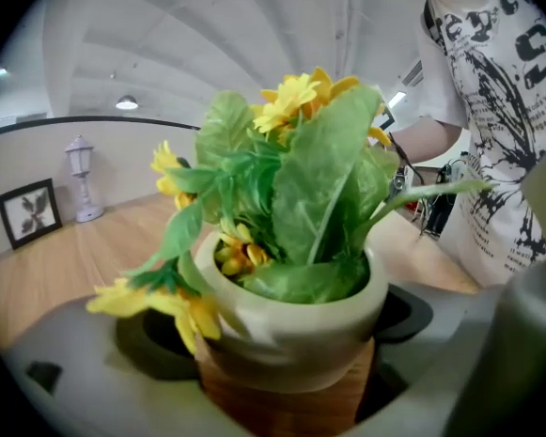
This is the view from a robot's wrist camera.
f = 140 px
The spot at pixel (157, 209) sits 0.30 metres from the camera.
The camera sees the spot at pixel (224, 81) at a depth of 3.23 metres.
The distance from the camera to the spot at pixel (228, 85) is 3.48 metres.
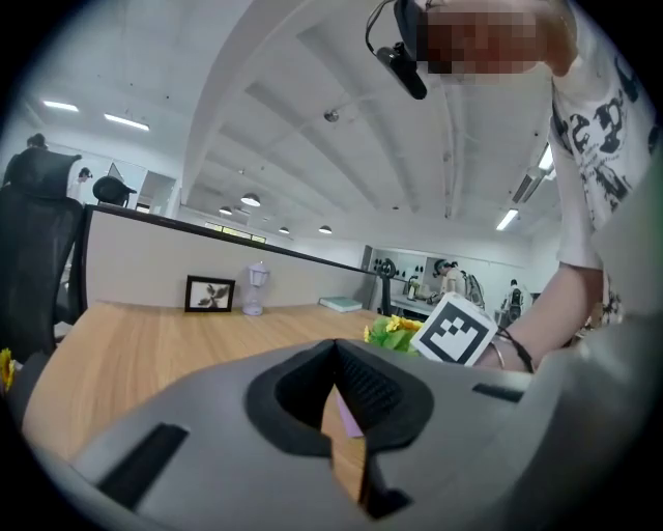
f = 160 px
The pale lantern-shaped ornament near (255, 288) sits 0.53 metres from the camera.
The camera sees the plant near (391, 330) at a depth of 0.28 metres.
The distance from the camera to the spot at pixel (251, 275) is 0.51 metres.
